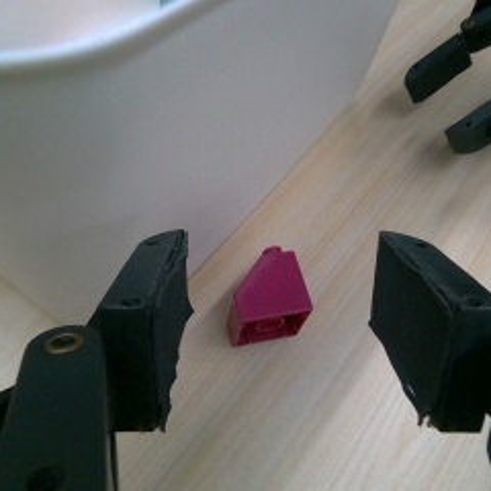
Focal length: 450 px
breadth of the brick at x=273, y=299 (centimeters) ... 3.1
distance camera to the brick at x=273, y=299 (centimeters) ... 18.4
